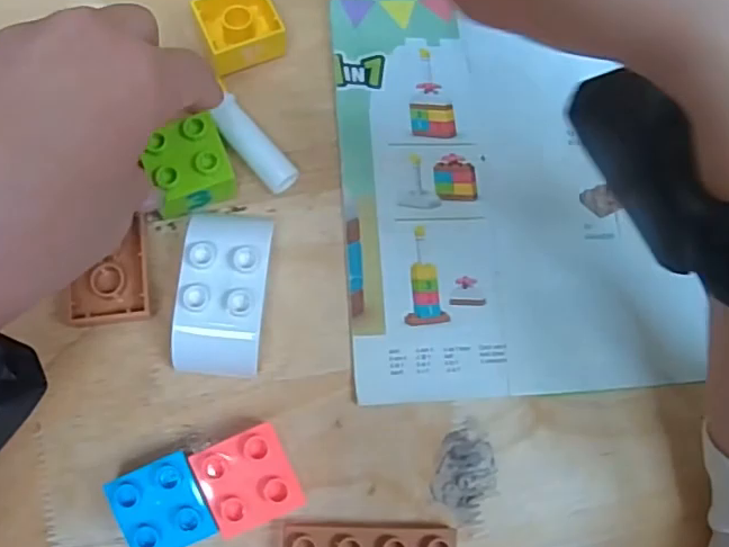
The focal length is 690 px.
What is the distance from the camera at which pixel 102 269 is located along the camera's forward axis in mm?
252

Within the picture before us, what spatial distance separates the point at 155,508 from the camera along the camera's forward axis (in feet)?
0.713

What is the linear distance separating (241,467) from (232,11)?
18.4 centimetres

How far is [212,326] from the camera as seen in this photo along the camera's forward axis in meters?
0.240

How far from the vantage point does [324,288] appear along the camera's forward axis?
26.9 cm

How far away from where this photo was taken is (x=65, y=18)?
0.155 meters

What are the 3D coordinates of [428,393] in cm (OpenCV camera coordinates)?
(2.5, 4.5, 26.0)

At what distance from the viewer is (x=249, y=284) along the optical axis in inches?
9.64

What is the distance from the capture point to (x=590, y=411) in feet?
0.874

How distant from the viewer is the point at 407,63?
0.300 meters

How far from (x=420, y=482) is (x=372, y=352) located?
53mm

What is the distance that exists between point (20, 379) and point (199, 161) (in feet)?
0.364

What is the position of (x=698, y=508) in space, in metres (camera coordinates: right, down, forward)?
(0.145, 0.097, 0.260)

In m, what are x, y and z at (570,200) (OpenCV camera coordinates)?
(0.088, -0.032, 0.287)

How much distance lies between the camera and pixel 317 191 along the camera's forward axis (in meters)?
0.279
